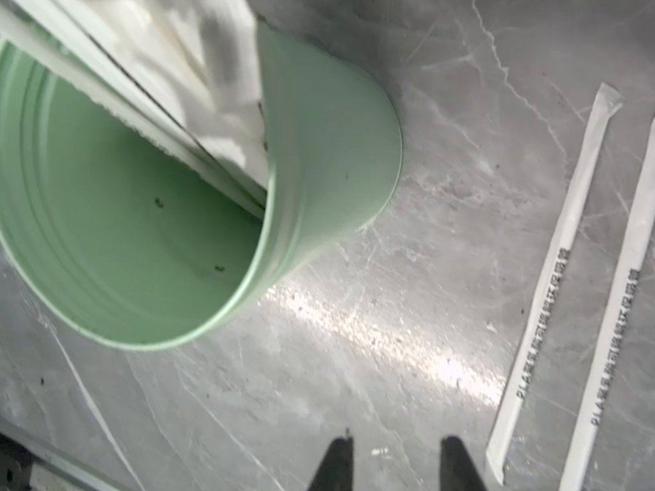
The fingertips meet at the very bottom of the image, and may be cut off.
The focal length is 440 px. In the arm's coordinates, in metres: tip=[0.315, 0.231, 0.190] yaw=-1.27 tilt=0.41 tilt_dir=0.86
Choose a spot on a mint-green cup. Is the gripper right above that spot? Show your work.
Mint-green cup: at (143, 256)
Where the gripper would land: (386, 463)
Offset right in the picture: about -0.113 m
Offset up in the picture: about 0.025 m
Picture right, in the arm's axes = (cos(yaw), sin(yaw)) = (cos(-1.27), sin(-1.27)) = (0.296, -0.955)
Picture up, in the arm's axes = (-sin(yaw), cos(yaw)) = (0.955, 0.296)
Move = offset right * picture right + offset up * picture up = -0.113 * (0.296, -0.955) + 0.025 * (0.955, 0.296) = (-0.010, 0.115) m
Target = tip + move = (0.315, 0.231) + (-0.010, 0.115) = (0.305, 0.346) m
Distance to move = sqrt((-0.010)^2 + 0.115^2) = 0.115 m
Lined up (within 0.02 m)? 0.115 >= 0.02, so no
